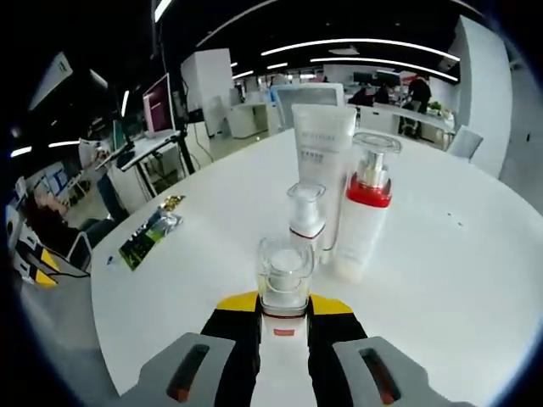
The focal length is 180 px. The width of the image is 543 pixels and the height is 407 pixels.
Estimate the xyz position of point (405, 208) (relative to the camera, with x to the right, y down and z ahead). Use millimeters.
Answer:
(238, -9, 289)

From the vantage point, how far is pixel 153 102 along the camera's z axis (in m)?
0.50

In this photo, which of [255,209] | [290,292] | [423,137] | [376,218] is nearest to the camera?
[290,292]

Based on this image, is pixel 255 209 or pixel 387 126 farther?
pixel 387 126

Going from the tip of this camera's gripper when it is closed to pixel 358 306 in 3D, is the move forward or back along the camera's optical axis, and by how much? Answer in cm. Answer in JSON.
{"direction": "forward", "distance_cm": 4.4}

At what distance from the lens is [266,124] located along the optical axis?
11.849 ft

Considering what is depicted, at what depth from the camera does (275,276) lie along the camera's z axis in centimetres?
7.8

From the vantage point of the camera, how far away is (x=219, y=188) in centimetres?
41.4

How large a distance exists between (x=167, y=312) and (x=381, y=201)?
0.28 meters

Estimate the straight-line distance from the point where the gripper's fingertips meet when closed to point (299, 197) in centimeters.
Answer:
7.0

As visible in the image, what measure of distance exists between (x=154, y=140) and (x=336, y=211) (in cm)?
72.9

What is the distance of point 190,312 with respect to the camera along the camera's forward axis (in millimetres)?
180

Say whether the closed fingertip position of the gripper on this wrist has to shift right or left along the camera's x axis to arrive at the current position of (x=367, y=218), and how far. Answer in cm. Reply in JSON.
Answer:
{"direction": "right", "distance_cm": 5.7}

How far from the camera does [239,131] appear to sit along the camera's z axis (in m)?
3.36

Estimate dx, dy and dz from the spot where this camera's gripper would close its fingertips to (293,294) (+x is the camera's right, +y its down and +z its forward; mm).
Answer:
(-6, -14, -44)

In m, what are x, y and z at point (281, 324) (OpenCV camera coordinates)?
(-0.001, 0.068, 0.095)

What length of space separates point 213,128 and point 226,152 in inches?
60.30

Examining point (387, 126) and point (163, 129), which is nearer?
point (163, 129)

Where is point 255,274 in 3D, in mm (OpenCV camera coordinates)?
(-35, 80, 223)

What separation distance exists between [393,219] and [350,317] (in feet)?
0.84

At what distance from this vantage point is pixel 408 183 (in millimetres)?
355

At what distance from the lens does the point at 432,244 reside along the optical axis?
8.44 inches

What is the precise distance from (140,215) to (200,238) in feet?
0.85

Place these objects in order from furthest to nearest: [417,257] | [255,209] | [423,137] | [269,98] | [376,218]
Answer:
[423,137], [269,98], [255,209], [417,257], [376,218]

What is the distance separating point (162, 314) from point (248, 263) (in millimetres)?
149

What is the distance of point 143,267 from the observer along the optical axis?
0.24m

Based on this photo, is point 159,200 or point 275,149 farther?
point 275,149
